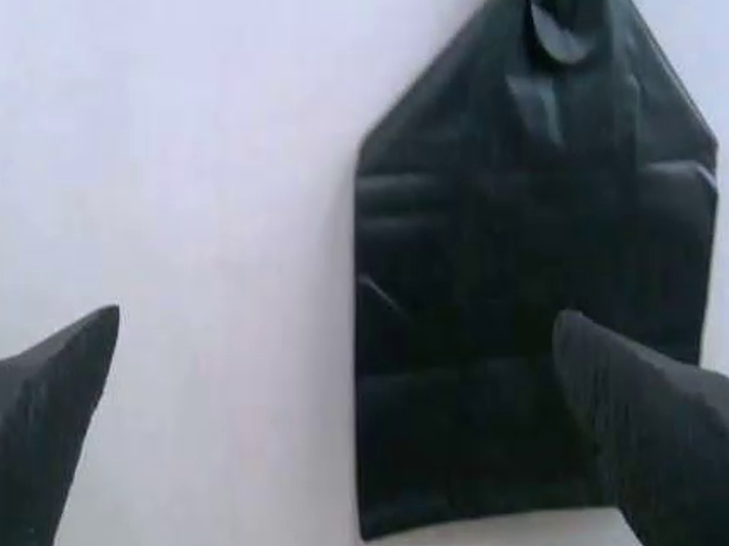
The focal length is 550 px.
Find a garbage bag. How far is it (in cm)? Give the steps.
Pixel: (537, 182)
Opposite edges: (355, 227), (712, 227)
Size in pixels = 712 - 355 = 357 px
Physical size: about 29.6 cm
Depth = focal length * physical size / size in pixels = 550 * 29.6 / 357 = 45.6 cm
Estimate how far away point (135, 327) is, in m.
0.461
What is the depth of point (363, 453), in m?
0.463
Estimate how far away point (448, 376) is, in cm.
45.4
